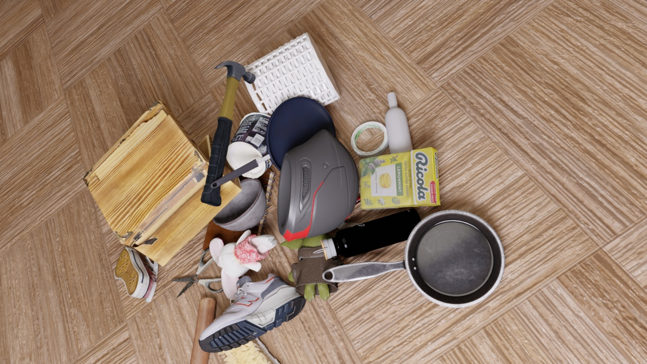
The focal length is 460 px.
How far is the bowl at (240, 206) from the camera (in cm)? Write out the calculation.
Opposite edges: (259, 181), (224, 229)
Actual size ≈ 14.3 cm
Size in the image = sqrt((259 - 224)^2 + (229 - 181)^2) = 59 px
Depth = focal length * actual size / size in the image = 460 * 14.3 / 59 = 111.5 cm
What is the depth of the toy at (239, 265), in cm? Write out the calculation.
Opposite edges: (274, 237), (224, 293)
Actual size ≈ 17.7 cm
Size in the image = sqrt((274 - 224)^2 + (293 - 237)^2) = 75 px
Depth = focal length * actual size / size in the image = 460 * 17.7 / 75 = 108.6 cm
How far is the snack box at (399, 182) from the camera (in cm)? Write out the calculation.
Opposite edges: (359, 180), (439, 180)
Actual size ≈ 17.1 cm
Size in the image = 439 - 359 = 80 px
Depth = focal length * actual size / size in the image = 460 * 17.1 / 80 = 98.3 cm
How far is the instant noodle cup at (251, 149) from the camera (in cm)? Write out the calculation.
Opposite edges: (250, 112), (250, 178)
Actual size ≈ 15.9 cm
Size in the image = 178 - 112 = 66 px
Depth = focal length * actual size / size in the image = 460 * 15.9 / 66 = 110.8 cm
